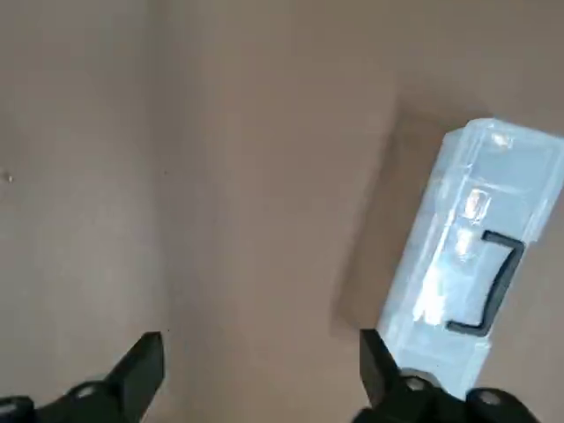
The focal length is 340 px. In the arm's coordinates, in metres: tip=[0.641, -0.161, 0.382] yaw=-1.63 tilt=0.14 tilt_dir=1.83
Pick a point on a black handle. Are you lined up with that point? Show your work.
Black handle: pixel (502, 281)
Where the gripper would land: (311, 209)
Error right in the picture ≈ 0.230 m
Error up in the picture ≈ -0.065 m
Picture right, in the arm's axes = (cos(yaw), sin(yaw)) = (cos(-1.63), sin(-1.63)) = (-0.059, -0.998)
Picture up, in the arm's axes = (-sin(yaw), cos(yaw)) = (0.998, -0.059)
Move = error right · picture right + error up · picture up = 0.230 · (-0.059, -0.998) + (-0.065) · (0.998, -0.059) = (-0.078, -0.226) m
Target = tip + move = (0.641, -0.161) + (-0.078, -0.226) = (0.563, -0.387) m
Length of the move = √((-0.078)² + (-0.226)²) = 0.239 m
Lined up (within 0.02 m)? 0.239 ≥ 0.02, so no
